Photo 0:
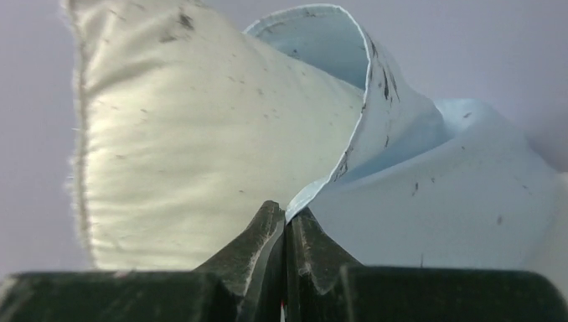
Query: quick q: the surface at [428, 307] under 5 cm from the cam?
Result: yep
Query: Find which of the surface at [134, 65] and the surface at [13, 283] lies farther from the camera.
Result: the surface at [134, 65]
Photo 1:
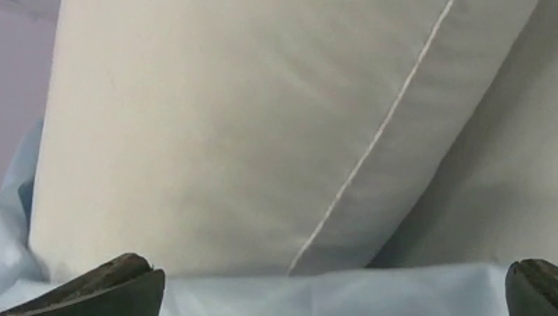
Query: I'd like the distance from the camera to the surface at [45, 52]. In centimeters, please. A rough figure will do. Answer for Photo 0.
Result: 71 cm
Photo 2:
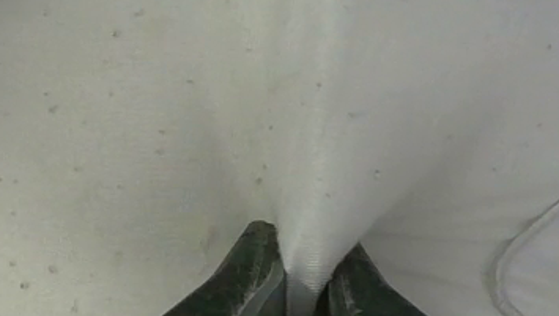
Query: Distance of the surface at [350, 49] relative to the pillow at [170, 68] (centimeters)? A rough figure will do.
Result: 4 cm
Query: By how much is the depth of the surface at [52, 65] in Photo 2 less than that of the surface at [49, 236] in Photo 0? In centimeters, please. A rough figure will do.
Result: 51 cm
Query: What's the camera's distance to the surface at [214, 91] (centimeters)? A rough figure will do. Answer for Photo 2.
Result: 15 cm
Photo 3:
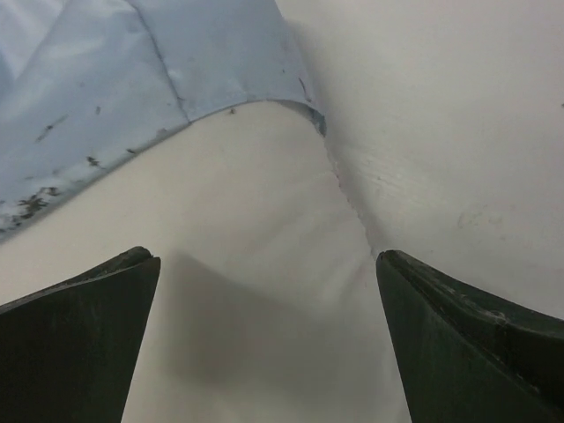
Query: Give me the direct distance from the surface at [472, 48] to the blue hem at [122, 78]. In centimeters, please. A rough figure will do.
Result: 24 cm
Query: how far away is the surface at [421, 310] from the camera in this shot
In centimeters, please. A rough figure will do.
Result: 11 cm
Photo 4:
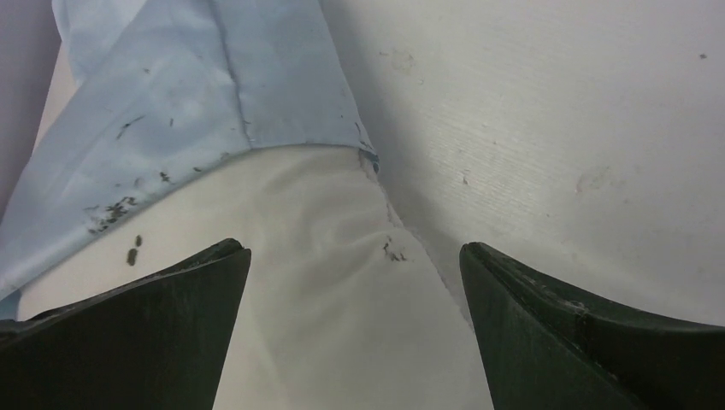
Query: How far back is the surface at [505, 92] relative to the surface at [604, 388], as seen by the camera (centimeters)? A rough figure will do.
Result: 22 cm
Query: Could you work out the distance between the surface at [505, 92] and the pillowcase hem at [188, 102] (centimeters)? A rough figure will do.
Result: 22 cm
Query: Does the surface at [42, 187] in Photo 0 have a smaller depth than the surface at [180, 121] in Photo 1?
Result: nope
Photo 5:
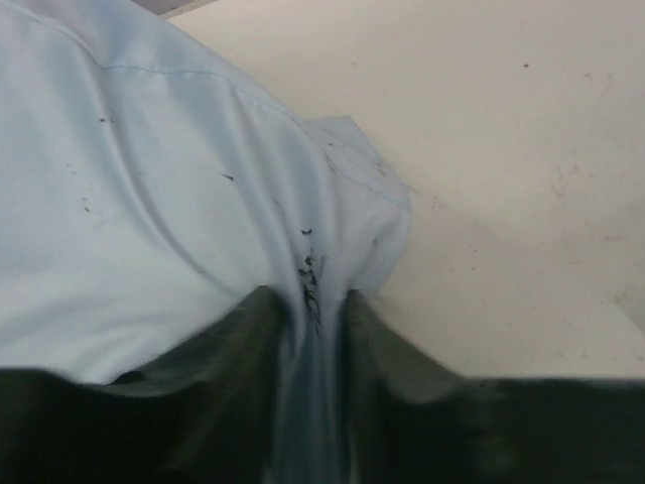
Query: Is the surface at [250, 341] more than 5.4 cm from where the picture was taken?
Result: yep
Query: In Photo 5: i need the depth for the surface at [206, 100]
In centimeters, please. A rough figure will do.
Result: 25 cm
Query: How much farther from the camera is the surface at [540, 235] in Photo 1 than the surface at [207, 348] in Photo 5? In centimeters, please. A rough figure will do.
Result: 19 cm
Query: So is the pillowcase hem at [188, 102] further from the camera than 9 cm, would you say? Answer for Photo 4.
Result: yep
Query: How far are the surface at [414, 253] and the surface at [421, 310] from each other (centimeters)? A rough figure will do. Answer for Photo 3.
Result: 19 cm
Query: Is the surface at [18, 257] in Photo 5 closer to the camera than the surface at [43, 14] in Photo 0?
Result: yep
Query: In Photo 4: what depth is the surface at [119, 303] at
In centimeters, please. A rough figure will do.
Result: 8 cm
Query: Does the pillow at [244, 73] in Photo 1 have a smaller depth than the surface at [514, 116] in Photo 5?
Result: yep
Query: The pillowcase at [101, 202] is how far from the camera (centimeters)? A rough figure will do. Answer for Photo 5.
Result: 26 cm
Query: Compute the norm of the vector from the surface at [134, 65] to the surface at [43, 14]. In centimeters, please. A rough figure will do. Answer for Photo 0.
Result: 68 cm
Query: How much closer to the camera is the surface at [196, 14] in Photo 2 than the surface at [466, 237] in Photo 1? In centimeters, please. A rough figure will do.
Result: 16 cm
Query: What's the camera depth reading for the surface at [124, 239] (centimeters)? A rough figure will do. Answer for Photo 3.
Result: 18 cm
